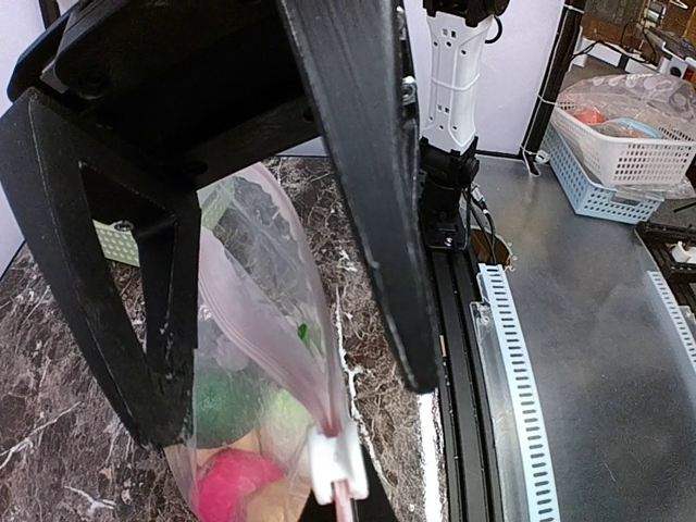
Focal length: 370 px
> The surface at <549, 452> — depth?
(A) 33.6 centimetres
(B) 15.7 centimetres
A
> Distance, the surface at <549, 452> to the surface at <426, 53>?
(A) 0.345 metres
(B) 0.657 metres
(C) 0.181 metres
B
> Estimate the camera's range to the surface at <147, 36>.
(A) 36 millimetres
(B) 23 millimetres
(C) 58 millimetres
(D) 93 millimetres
C
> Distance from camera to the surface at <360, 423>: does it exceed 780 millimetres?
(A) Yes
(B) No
B
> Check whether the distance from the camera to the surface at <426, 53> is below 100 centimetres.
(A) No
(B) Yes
B
